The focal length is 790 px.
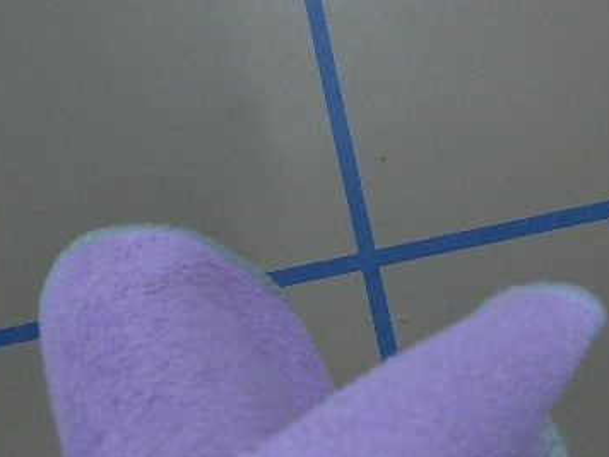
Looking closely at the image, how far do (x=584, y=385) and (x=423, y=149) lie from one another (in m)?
0.161

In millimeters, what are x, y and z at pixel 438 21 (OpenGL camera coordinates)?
(80, 124, -480)

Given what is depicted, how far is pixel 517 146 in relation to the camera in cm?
47.2

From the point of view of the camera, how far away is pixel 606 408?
0.456 metres

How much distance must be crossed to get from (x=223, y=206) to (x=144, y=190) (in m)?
0.048

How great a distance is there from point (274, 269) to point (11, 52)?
211mm

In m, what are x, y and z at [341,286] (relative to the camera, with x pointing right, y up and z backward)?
(0.021, -0.034, -0.463)

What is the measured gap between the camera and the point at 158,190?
468 millimetres

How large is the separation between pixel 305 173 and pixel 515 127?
0.126m

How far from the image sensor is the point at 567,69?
1.564ft

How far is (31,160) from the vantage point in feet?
1.541

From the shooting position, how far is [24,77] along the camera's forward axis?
1.559 ft

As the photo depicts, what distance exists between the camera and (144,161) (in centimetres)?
47.0

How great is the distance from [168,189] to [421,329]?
16.9 centimetres

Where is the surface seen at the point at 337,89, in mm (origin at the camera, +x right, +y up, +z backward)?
(20, 83, -475)

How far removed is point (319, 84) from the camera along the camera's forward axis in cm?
47.5

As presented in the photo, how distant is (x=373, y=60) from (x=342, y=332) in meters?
0.163

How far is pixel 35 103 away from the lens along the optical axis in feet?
1.553
